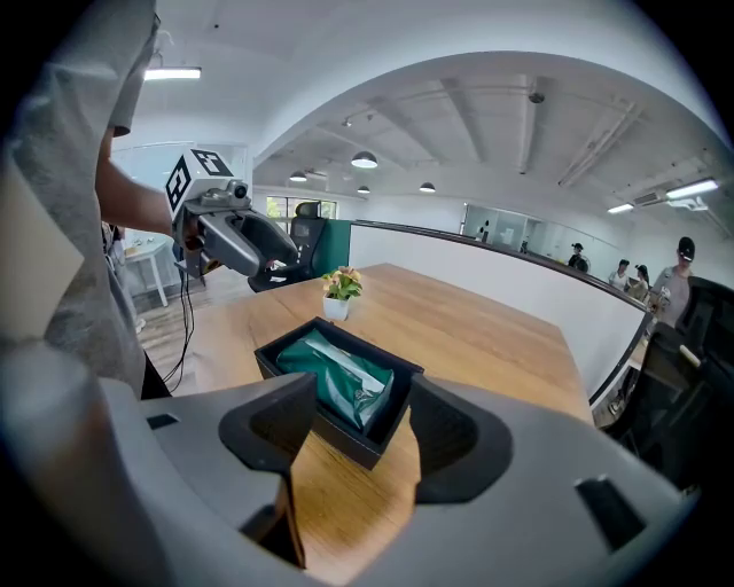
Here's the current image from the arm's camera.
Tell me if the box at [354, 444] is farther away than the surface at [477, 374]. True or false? false
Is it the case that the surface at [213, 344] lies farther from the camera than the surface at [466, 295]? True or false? false
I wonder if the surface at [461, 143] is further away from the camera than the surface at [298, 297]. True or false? true
